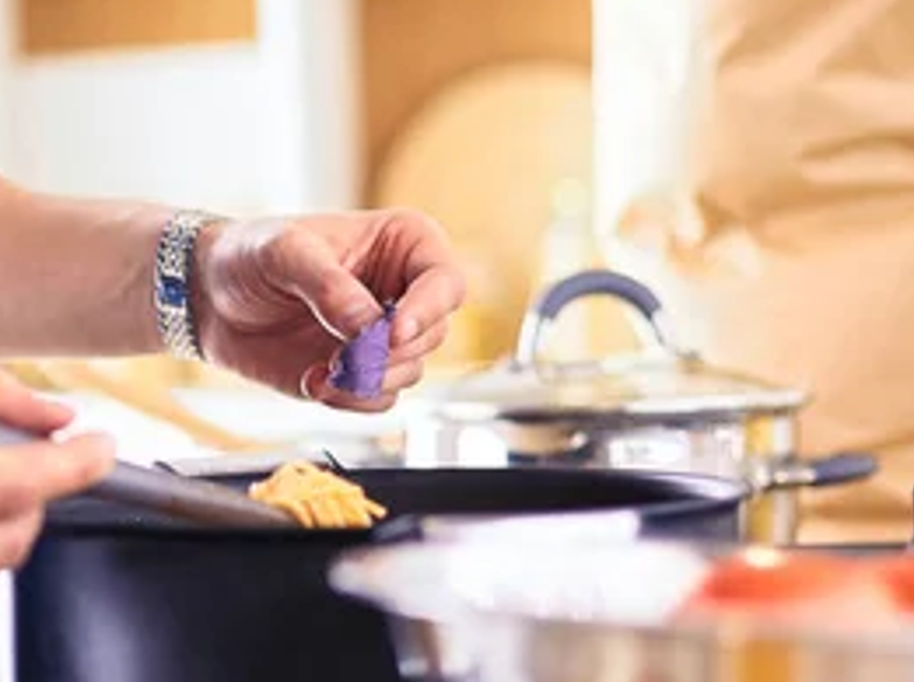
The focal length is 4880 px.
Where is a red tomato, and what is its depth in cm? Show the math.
Location: (796, 589)
Endpoints: (698, 585), (891, 596)
Size in the image = √((891 − 698)² + (596 − 585)²) = 193 px
Actual size ≈ 5.8 cm
Depth = focal length × actual size ÷ size in the image = 4880 × 5.8 ÷ 193 = 146.7 cm
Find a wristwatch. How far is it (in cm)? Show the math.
Location: (180, 285)
Endpoints: (180, 211), (180, 354)
Size in the image = 354 − 211 = 143 px
Actual size ≈ 6.7 cm
Depth = focal length × actual size ÷ size in the image = 4880 × 6.7 ÷ 143 = 228.6 cm
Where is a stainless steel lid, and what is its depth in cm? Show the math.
Location: (604, 379)
Endpoints: (407, 396), (803, 393)
Size in the image = √((803 − 407)² + (396 − 393)²) = 396 px
Actual size ≈ 20.7 cm
Depth = focal length × actual size ÷ size in the image = 4880 × 20.7 ÷ 396 = 255.1 cm
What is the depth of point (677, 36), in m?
2.922
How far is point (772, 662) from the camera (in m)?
1.437
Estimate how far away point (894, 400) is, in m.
2.879
